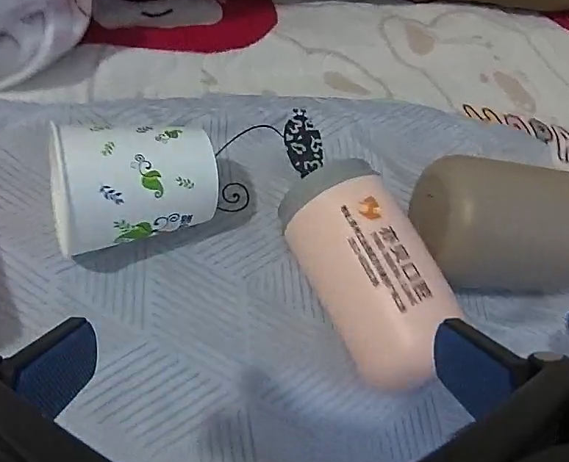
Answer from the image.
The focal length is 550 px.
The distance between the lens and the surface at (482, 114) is 45.3 centimetres.
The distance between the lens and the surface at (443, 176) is 29.0 centimetres.
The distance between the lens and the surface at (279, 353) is 28.0 centimetres.
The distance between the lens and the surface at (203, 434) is 24.7 centimetres.
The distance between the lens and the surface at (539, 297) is 33.4 centimetres.
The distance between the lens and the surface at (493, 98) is 47.3 centimetres.
